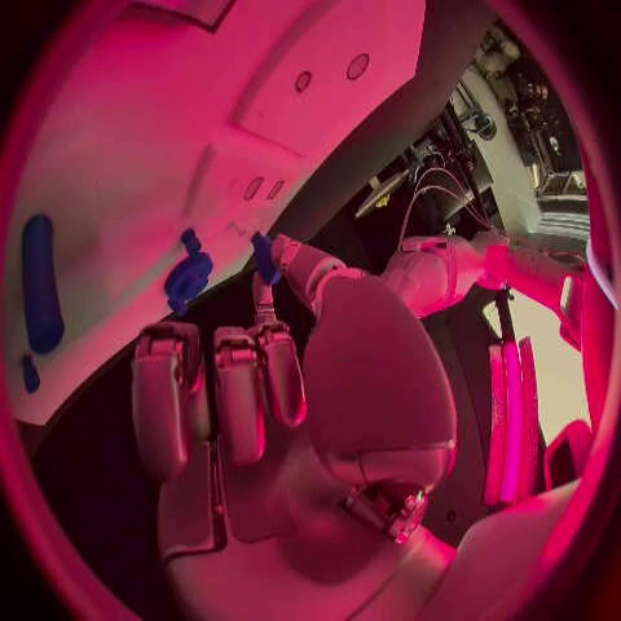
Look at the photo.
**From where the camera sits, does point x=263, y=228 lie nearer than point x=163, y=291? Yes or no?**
no

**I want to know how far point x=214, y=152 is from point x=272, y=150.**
5.5 centimetres

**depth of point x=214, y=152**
8.4 centimetres

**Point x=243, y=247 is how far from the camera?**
26.4 centimetres

